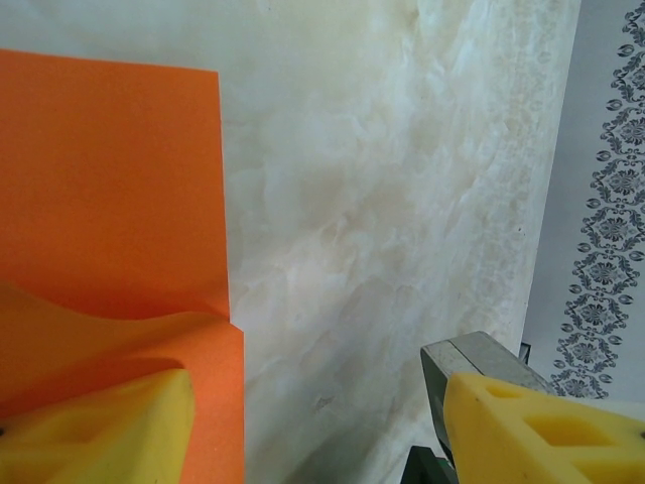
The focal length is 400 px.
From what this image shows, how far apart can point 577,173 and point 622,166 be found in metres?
0.046

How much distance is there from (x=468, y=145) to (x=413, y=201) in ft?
0.228

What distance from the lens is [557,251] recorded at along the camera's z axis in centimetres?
53.1

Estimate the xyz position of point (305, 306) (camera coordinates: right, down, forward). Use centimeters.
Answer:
(-0.3, 2.0, 13.4)

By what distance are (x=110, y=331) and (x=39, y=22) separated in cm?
5.5

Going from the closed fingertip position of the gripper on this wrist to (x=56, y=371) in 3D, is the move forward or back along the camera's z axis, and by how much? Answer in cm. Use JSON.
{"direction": "back", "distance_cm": 2.2}

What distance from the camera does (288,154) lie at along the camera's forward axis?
0.113m

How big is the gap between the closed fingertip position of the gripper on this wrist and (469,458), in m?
0.035

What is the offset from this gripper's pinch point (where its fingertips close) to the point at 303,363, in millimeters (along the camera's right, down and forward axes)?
(-5, 7, 45)

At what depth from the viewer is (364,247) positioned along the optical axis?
156 mm

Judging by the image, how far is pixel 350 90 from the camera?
130 mm

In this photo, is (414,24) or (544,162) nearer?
(414,24)

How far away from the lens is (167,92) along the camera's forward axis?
8.0 cm

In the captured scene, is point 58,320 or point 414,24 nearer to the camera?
point 58,320

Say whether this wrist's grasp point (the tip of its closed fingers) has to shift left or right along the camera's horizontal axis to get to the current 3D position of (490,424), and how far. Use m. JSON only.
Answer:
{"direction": "right", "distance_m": 0.030}

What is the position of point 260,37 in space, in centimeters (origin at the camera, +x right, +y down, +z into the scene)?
(-1.4, -5.1, 9.7)

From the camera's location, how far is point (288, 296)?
126 millimetres

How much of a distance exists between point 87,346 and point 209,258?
32 millimetres

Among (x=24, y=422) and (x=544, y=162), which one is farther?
(x=544, y=162)

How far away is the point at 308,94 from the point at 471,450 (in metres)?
0.098

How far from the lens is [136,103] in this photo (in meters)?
0.076

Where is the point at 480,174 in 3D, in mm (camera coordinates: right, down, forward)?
(105, -45, 252)

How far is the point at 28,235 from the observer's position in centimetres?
6.6

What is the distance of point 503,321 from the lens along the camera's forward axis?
403 mm

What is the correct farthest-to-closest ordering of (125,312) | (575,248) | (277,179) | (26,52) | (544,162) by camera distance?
1. (575,248)
2. (544,162)
3. (277,179)
4. (125,312)
5. (26,52)

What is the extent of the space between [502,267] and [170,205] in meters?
0.333

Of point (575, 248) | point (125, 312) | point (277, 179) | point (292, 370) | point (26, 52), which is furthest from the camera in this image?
point (575, 248)
